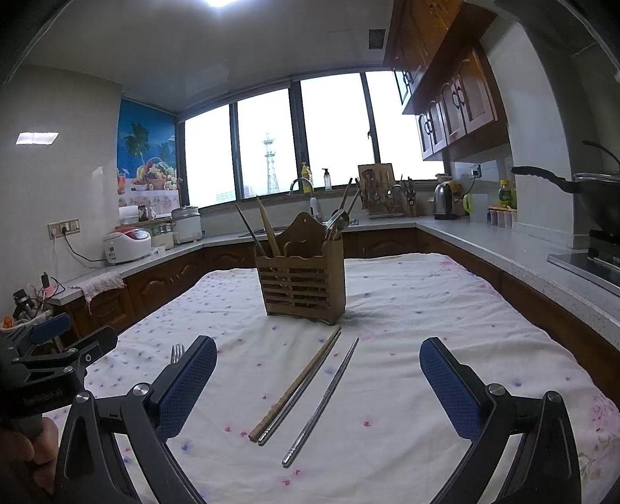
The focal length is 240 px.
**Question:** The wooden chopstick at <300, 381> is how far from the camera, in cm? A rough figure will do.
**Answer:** 24 cm from the camera.

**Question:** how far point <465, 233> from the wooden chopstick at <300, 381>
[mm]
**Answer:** 807 mm

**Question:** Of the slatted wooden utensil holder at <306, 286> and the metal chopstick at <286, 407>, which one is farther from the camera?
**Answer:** That's the slatted wooden utensil holder.

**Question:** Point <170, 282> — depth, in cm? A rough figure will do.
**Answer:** Somewhere near 121 cm.

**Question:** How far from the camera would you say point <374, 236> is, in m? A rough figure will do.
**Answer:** Depth: 1.33 m.

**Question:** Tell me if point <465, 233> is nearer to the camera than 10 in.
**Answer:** No.

